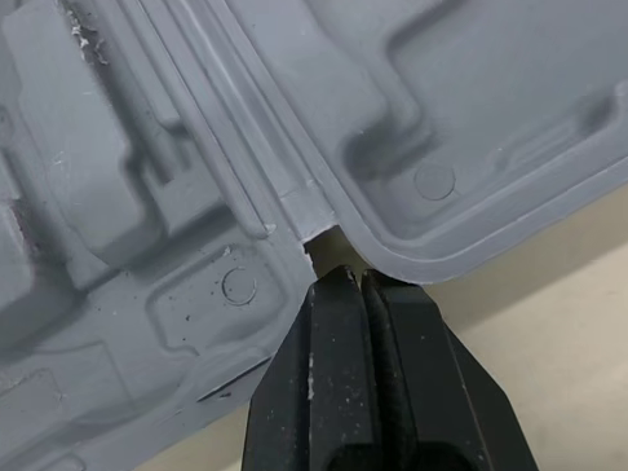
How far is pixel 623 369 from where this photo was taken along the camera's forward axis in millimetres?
96

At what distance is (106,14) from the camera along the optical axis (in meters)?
0.110

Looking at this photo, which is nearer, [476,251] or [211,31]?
[476,251]

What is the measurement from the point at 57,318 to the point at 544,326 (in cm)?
10.4

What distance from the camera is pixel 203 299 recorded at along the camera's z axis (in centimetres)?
10.5

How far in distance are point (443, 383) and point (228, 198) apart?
2.09 inches

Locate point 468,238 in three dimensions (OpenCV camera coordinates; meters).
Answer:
(0.026, 0.001, 0.086)

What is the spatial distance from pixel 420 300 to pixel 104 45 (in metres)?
0.090

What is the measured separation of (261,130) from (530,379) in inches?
2.85

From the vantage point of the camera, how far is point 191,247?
10.6 centimetres

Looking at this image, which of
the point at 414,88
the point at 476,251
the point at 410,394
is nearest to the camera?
the point at 410,394

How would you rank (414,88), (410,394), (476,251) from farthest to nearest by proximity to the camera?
(414,88)
(476,251)
(410,394)

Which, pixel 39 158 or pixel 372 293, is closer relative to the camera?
pixel 372 293

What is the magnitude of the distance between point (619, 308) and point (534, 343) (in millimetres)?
18

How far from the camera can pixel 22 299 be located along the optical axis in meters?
0.109

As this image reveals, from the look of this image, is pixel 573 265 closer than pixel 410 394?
No

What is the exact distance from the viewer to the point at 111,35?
114 millimetres

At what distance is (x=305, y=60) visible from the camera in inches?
3.99

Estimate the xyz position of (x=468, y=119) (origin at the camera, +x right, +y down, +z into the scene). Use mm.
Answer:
(32, -24, 103)

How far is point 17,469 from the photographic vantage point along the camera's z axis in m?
0.107

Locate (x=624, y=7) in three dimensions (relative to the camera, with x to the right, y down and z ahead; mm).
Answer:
(62, -45, 99)

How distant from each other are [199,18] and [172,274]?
0.177 ft

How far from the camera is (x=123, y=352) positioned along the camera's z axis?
0.353 feet
